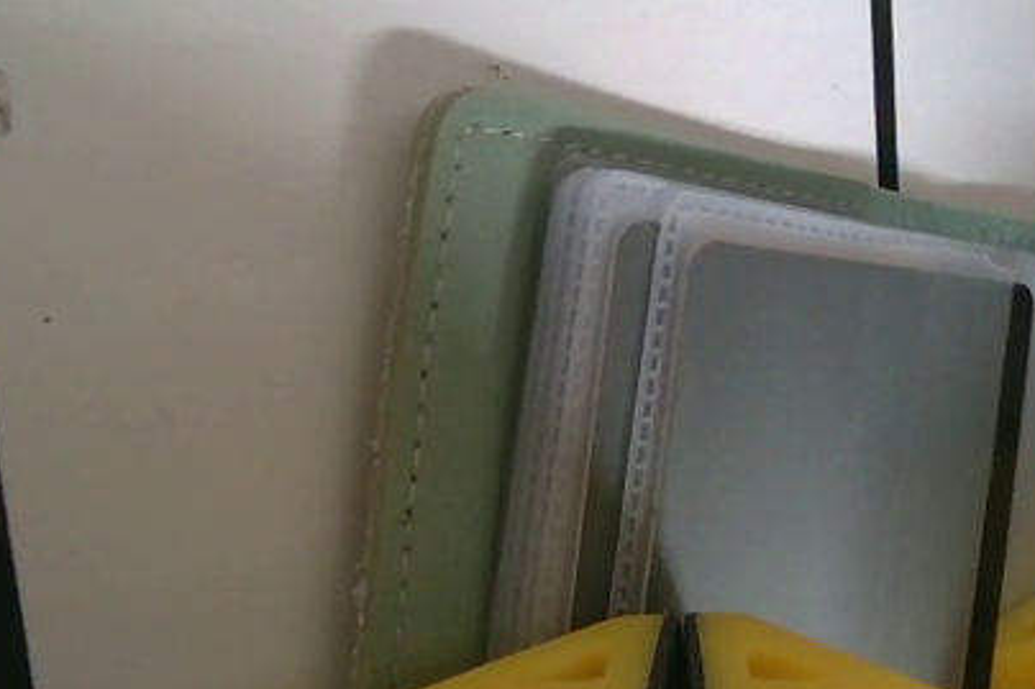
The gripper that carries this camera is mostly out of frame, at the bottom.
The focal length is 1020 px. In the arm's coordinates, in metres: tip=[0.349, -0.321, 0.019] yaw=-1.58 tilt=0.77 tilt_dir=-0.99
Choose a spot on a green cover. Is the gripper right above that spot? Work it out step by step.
Green cover: pixel (495, 149)
Spot straight below the gripper: (588, 615)
Gap right in the image ≈ -0.013 m
Gap up in the image ≈ 0.047 m
Image right, in the arm's axes = (cos(yaw), sin(yaw)) = (cos(-1.58), sin(-1.58)) = (-0.009, -1.000)
Image up, in the arm's axes = (-sin(yaw), cos(yaw)) = (1.000, -0.009)
Move = gap right × image right + gap up × image up = -0.013 × (-0.009, -1.000) + 0.047 × (1.000, -0.009) = (0.047, 0.013) m
Target = tip + move = (0.349, -0.321) + (0.047, 0.013) = (0.396, -0.308) m
Distance to move = √(0.047² + 0.013²) = 0.049 m
Lined up (within 0.02 m)? 0.049 ≥ 0.02, so no
